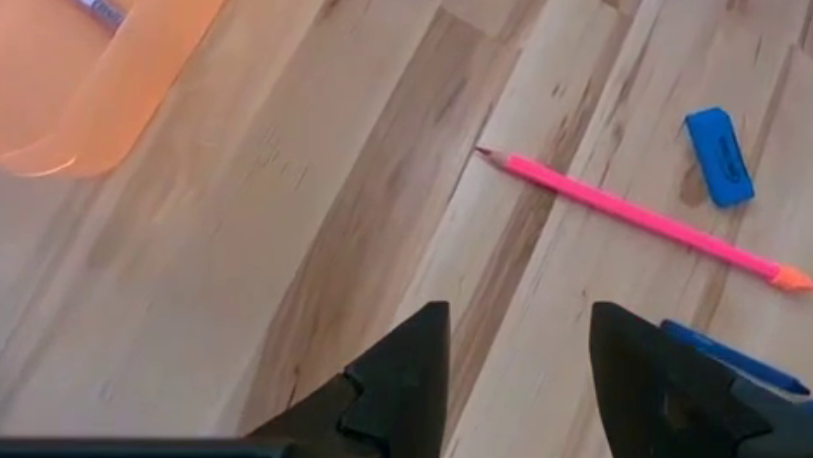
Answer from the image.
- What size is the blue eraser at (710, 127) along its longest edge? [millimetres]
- I'd put the blue eraser at (710, 127) at 49 mm.
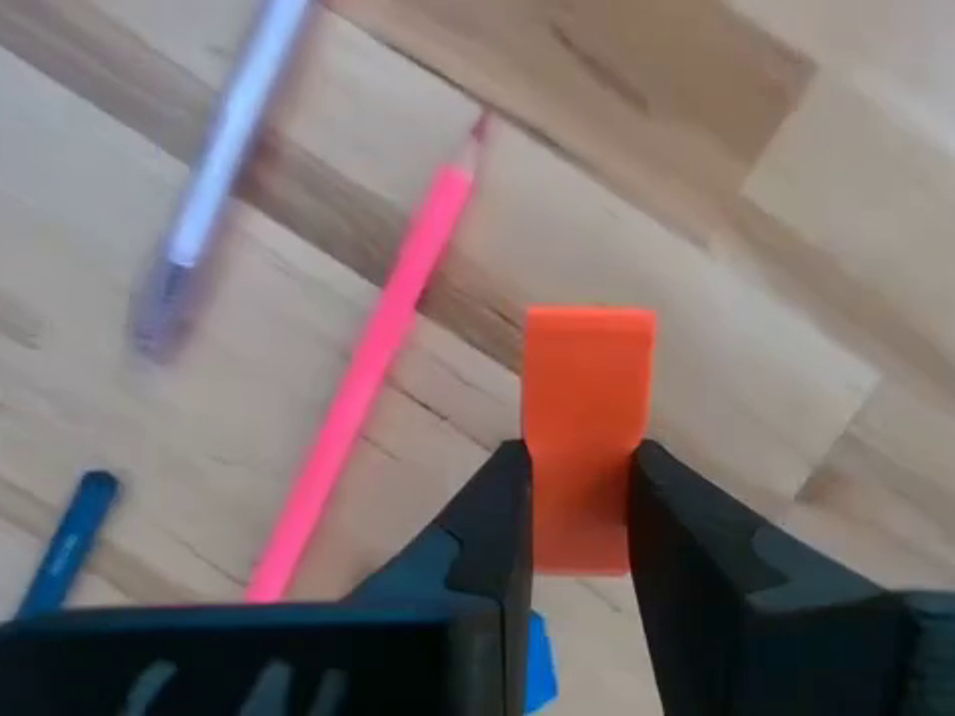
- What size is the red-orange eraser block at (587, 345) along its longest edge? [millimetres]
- I'd put the red-orange eraser block at (587, 345) at 42 mm.
